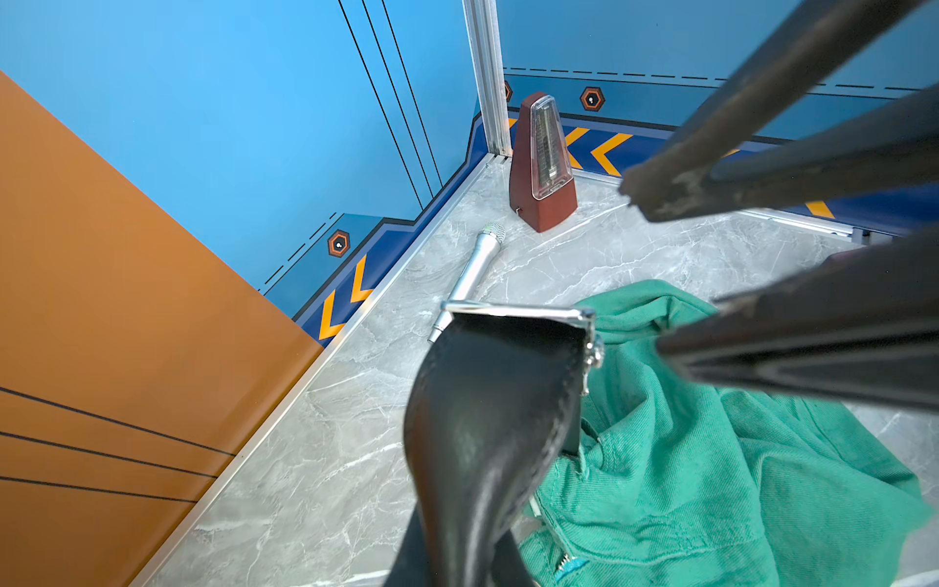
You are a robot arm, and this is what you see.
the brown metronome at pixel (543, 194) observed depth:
57 centimetres.
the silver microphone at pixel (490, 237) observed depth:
58 centimetres.
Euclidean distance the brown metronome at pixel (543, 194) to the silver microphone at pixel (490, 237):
11 centimetres.
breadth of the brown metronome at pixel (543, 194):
10 centimetres.
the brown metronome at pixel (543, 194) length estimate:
20 centimetres.
